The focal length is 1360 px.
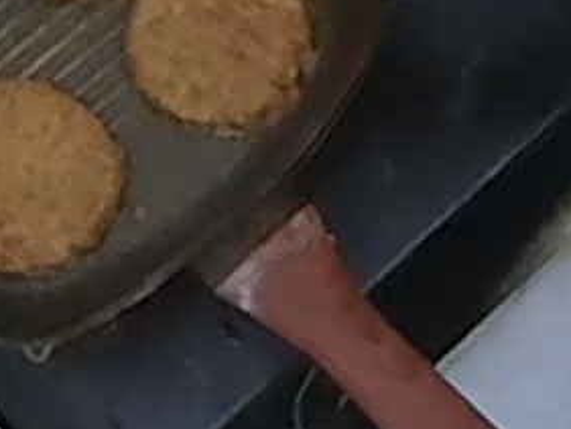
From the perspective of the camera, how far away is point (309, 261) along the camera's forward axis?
1.695 feet

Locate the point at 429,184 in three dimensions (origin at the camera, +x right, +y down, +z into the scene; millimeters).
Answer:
(65, -14, 605)

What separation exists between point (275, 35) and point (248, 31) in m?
0.011

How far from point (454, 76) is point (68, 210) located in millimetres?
186

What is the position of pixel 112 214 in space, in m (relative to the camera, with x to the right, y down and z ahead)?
(-0.068, 0.000, 0.542)

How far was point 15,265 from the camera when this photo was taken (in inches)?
21.14

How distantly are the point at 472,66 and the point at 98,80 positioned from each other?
168 millimetres

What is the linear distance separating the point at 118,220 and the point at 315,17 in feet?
0.380

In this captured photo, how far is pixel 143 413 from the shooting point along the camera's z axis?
57.0cm

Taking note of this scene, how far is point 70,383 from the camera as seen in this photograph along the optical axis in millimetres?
569

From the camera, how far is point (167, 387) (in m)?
0.573

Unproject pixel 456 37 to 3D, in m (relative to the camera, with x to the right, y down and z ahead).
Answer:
(0.077, -0.080, 0.609)

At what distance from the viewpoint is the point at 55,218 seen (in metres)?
0.537

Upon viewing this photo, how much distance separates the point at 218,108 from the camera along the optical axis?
1.805 feet

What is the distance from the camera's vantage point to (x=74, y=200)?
21.15 inches

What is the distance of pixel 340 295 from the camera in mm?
512
